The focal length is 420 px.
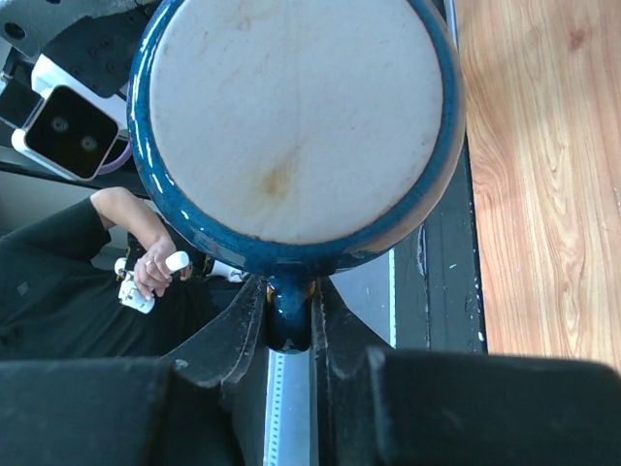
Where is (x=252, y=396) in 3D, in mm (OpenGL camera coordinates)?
(-11, -31, -78)

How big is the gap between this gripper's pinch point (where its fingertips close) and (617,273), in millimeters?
233

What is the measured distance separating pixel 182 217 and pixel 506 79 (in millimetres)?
379

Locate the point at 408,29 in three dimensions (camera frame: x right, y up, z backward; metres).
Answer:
(0.020, 0.042, -0.087)

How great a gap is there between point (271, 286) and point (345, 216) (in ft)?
0.10

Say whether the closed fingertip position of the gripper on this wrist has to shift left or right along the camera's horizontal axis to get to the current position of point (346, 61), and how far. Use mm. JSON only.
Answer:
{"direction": "right", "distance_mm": 21}

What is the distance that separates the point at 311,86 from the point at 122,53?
0.16 m

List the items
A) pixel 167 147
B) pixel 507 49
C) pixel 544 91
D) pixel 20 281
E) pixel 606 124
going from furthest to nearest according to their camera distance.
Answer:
pixel 20 281 → pixel 507 49 → pixel 544 91 → pixel 606 124 → pixel 167 147

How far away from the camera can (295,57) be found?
8.5 cm

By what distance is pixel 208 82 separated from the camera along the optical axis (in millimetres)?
84

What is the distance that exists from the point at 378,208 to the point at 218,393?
2.05 inches

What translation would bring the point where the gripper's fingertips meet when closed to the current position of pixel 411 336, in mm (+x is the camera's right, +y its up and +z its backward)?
(115, -87, -278)

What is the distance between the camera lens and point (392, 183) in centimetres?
8.7

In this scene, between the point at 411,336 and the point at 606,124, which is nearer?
the point at 606,124

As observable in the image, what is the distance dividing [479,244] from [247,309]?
31.7 centimetres

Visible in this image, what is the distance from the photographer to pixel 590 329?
273mm

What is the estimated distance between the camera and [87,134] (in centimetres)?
23.4

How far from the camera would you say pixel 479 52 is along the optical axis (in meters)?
0.42

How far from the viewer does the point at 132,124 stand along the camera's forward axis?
87 millimetres

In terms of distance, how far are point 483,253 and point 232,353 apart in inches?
13.23

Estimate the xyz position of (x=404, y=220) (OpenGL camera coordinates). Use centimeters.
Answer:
(2.0, 0.3, -9.0)

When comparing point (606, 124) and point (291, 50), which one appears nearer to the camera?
point (291, 50)

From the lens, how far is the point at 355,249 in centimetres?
8.9

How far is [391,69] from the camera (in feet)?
0.28

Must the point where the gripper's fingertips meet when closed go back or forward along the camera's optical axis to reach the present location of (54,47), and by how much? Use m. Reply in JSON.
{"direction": "forward", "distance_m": 0.040}

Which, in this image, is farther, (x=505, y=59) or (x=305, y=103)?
(x=505, y=59)

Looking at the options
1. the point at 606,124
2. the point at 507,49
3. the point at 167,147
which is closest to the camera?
the point at 167,147
